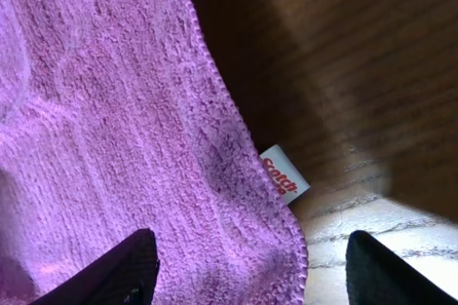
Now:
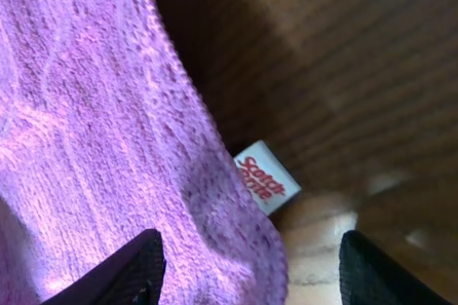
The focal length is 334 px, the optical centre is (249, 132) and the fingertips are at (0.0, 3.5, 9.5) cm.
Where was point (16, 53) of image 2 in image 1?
[30, 46]
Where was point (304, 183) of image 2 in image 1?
[313, 182]
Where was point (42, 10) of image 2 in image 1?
[58, 5]
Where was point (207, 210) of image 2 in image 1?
[236, 204]
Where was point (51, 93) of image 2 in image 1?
[67, 87]
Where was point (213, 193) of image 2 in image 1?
[242, 190]
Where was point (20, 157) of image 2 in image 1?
[21, 144]
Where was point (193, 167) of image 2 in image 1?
[225, 168]
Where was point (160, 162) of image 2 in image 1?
[177, 158]
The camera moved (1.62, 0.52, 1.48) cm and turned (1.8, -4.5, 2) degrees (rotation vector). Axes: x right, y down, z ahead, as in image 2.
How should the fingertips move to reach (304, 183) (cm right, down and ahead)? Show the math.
Match in image 1: (313, 182)
Lens distortion: small
Without the rotation = (313, 182) rotated by (-1.8, 4.5, -2) degrees = (343, 191)
Disparity in x = 343 - 304 = 39 px
Pixels from centre = 343 - 249 = 94 px
Depth = (focal length * move right - pixels from centre * move ahead) / disparity = (334 * 1.62 - 94 * 1.48) / 39 = (541.08 - 139.12) / 39 = 401.96 / 39 = 10.3 cm
Right of the camera = (x - centre x) * depth / focal length = (304 - 249) * 10.3 / 334 = 1.7 cm
Down from the camera = (y - centre y) * depth / focal length = (183 - 132) * 10.3 / 334 = 1.6 cm
Offset = (right, down, depth) - fingertips = (1.7, 1.6, 10.3) - (0.0, 3.5, 9.5) = (1.7, -1.9, 0.8) cm
Between the fingers? no
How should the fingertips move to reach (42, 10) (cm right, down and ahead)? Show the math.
Match in image 1: (58, 5)
Lens distortion: small
Without the rotation = (58, 5) rotated by (-1.8, 4.5, -2) degrees = (89, 28)
Disparity in x = 89 - 42 = 47 px
Pixels from centre = 89 - 249 = -160 px
Depth = (focal length * move right - pixels from centre * move ahead) / disparity = (334 * 1.62 - (-160) * 1.48) / 47 = (541.08 - (-236.8)) / 47 = 777.88 / 47 = 16.6 cm
Right of the camera = (x - centre x) * depth / focal length = (42 - 249) * 16.6 / 334 = -10.3 cm
Down from the camera = (y - centre y) * depth / focal length = (10 - 132) * 16.6 / 334 = -6.1 cm
Offset = (right, down, depth) - fingertips = (-10.3, -6.1, 16.6) - (0.0, 3.5, 9.5) = (-10.3, -9.6, 7.1) cm
Between the fingers? no
